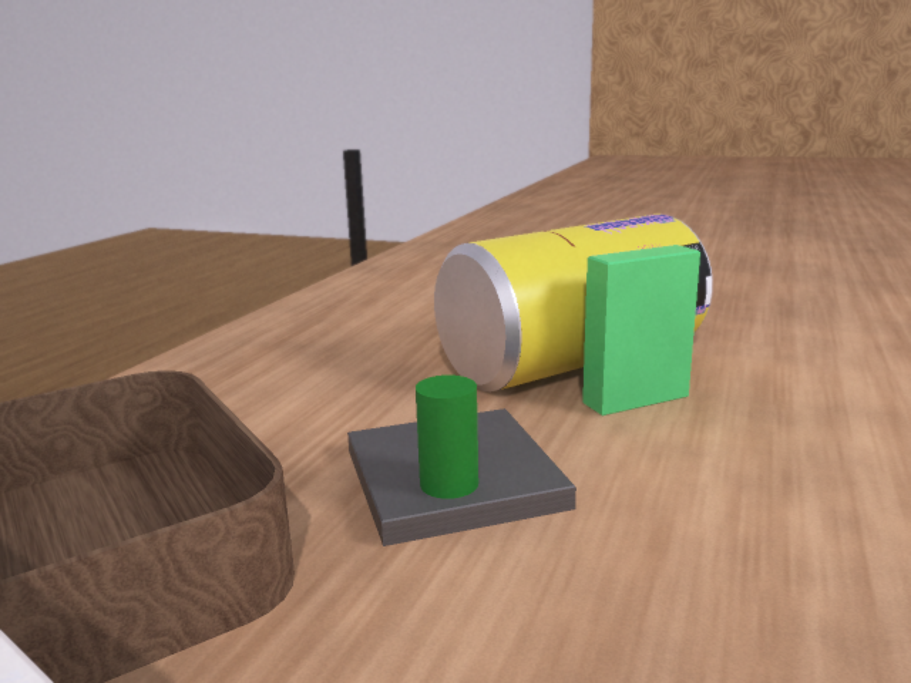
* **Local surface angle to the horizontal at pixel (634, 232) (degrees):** 23
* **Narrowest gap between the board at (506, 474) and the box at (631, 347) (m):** 0.040
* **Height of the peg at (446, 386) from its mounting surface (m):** 0.034
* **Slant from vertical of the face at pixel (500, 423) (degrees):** 90
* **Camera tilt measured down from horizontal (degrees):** 19
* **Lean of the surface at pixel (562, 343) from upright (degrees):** 13
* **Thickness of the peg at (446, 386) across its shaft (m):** 0.019
